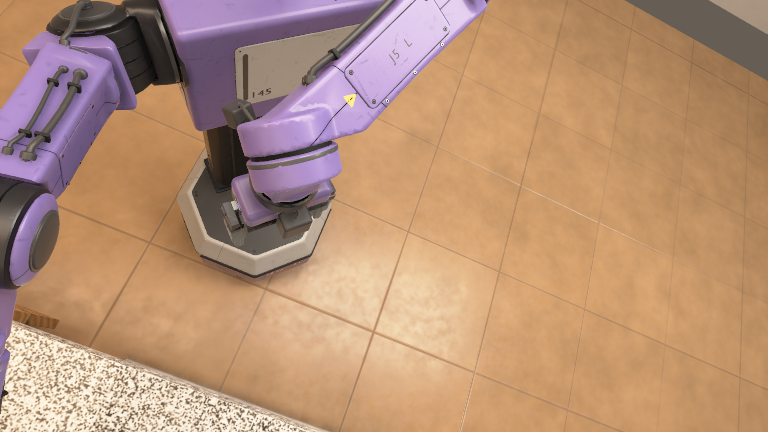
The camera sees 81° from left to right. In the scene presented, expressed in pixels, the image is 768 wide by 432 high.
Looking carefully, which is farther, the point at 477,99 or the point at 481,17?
the point at 481,17

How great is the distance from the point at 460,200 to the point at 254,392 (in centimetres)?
116.3

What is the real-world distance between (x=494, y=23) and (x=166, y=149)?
1.782 m

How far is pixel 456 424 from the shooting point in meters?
1.767

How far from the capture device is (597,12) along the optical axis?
2715 millimetres

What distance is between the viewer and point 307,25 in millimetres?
608

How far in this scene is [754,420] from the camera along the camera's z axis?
7.079ft

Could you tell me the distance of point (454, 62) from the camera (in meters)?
2.299

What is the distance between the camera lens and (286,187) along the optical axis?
1.189ft

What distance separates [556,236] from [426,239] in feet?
2.180

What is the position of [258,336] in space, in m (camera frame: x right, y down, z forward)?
(-0.460, 0.442, 1.664)

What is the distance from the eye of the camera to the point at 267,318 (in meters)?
1.691

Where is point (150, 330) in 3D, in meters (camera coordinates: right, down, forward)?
(-0.810, 0.397, 1.574)

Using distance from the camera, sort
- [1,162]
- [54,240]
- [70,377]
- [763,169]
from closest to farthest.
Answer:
[1,162] → [54,240] → [70,377] → [763,169]

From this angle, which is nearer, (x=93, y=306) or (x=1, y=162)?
(x=1, y=162)

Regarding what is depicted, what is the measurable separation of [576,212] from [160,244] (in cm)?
186.0

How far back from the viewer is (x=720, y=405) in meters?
2.130

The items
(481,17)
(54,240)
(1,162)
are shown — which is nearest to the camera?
(1,162)

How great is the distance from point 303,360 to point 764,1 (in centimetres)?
361.7

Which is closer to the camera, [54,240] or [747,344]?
[54,240]

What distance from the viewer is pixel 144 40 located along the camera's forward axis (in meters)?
0.577

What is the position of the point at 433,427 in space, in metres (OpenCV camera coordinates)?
(0.190, 0.811, 1.740)

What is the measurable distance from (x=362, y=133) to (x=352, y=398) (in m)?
1.105
